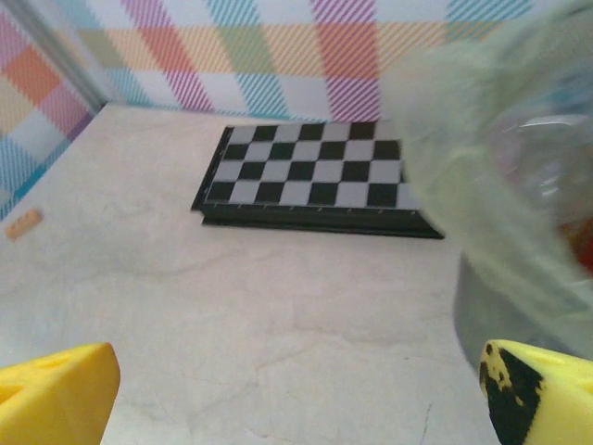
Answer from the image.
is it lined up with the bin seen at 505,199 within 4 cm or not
no
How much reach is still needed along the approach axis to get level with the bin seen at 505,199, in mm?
80 mm in the pointing direction.
